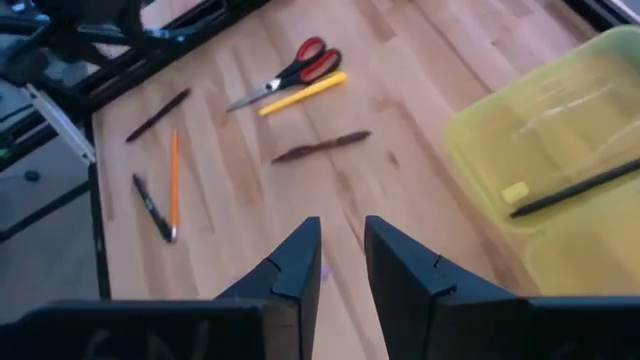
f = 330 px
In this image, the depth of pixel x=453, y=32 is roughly 43.2 centimeters.
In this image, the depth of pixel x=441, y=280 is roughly 6.5 centimeters.
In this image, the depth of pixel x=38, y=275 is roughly 165.4 centimeters.
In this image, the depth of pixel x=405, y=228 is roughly 37.3 centimeters.
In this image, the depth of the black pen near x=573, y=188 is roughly 32.8 centimeters.
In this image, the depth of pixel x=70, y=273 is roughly 159.0 centimeters.
